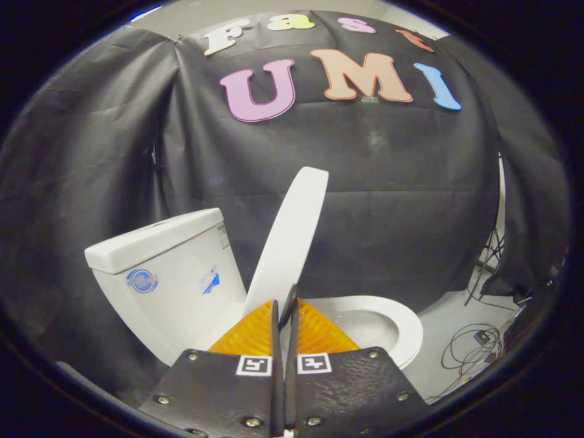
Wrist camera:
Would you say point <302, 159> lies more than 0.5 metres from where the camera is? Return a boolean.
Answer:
true
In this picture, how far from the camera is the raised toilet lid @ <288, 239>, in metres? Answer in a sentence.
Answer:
The distance between the lens and the raised toilet lid @ <288, 239> is 0.138 metres.
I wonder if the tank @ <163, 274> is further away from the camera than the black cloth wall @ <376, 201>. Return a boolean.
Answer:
false
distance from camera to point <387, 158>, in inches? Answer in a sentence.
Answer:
The camera is separated from point <387, 158> by 24.2 inches.
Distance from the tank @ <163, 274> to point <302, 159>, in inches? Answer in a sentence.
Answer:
Point <302, 159> and the tank @ <163, 274> sit about 23.3 inches from each other.
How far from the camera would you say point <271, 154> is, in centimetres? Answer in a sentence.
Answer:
Point <271, 154> appears at a camera distance of 69.5 centimetres.
